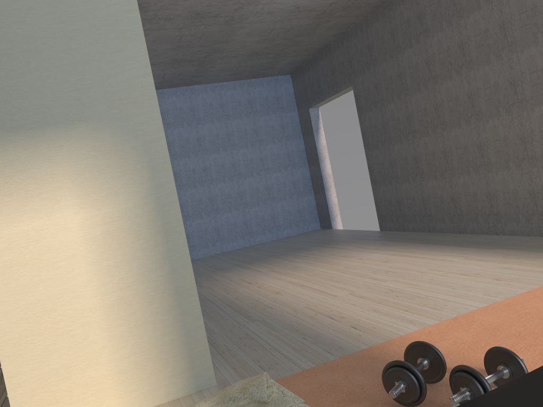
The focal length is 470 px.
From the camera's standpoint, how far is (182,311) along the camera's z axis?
7.47 ft

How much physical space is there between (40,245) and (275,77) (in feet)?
21.7

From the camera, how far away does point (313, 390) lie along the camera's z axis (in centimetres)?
204

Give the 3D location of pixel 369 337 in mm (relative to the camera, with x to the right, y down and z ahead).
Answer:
(534, 727, 2554)

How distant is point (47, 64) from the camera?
2109mm

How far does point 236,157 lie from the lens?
7.87m

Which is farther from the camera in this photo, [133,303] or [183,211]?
[183,211]

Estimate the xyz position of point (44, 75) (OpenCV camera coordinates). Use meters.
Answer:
(-1.01, -0.57, 2.10)

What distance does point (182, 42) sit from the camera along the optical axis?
5.50 metres

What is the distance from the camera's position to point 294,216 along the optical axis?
26.9 ft

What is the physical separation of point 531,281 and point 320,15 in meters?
3.87

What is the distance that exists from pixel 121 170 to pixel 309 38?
4797 mm

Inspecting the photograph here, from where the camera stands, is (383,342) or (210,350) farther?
(210,350)

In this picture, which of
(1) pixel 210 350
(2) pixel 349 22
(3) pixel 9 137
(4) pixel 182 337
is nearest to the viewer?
(3) pixel 9 137

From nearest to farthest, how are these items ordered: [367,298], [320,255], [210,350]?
1. [210,350]
2. [367,298]
3. [320,255]

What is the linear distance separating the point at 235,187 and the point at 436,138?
364 cm

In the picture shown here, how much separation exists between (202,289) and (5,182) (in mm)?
3056

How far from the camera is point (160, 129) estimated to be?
89.4 inches

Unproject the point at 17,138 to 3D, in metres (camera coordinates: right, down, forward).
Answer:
(-1.11, -0.28, 2.06)

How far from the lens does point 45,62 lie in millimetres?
2108

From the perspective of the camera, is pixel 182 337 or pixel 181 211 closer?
pixel 182 337

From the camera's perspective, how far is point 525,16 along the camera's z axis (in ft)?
12.8

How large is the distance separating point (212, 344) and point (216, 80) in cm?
550
